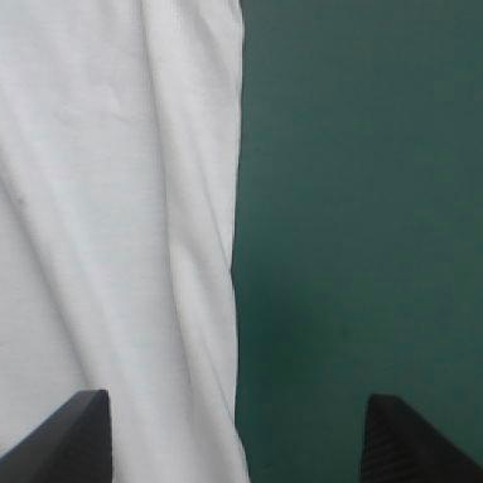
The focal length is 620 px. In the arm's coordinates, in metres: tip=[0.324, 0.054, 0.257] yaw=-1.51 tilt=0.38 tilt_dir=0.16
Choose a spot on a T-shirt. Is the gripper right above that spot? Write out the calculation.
T-shirt: pixel (19, 227)
Going straight down, the gripper lands at: (246, 348)
Gap right in the picture ≈ -0.109 m
Gap up in the picture ≈ 0.056 m
Picture right, in the arm's axes = (cos(yaw), sin(yaw)) = (cos(-1.51), sin(-1.51)) = (0.061, -0.998)
Picture up, in the arm's axes = (-sin(yaw), cos(yaw)) = (0.998, 0.061)
Move = gap right * picture right + gap up * picture up = -0.109 * (0.061, -0.998) + 0.056 * (0.998, 0.061) = (0.049, 0.112) m
Goal = tip + move = (0.324, 0.054) + (0.049, 0.112) = (0.373, 0.166) m
Distance to move = sqrt(0.049^2 + 0.112^2) = 0.122 m
Lined up (within 0.02 m)? 0.122 >= 0.02, so no
